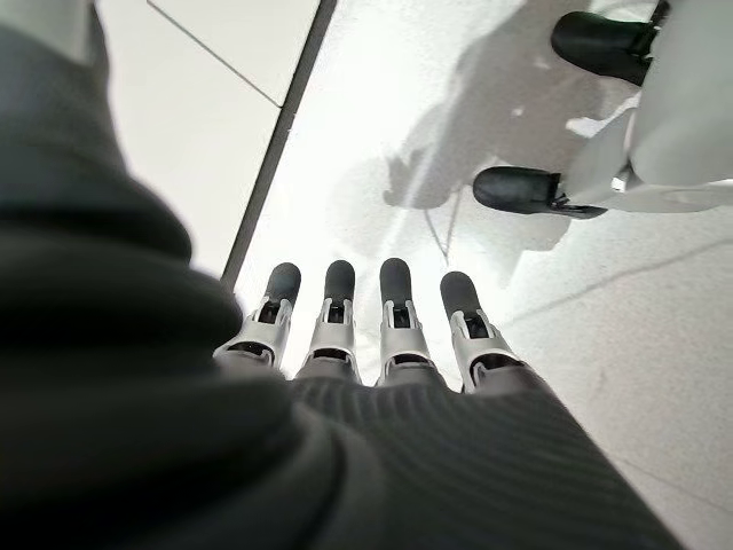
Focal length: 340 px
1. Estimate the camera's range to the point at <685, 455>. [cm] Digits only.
41.0
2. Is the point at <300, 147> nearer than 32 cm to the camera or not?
No
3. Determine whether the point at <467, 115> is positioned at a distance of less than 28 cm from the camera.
No
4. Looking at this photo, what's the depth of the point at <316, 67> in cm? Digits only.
49.2
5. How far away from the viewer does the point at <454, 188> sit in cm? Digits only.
46.3
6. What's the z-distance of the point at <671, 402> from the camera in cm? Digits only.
41.0
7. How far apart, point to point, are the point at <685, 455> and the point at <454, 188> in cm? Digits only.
44.1
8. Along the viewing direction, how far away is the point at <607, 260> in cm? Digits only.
41.9
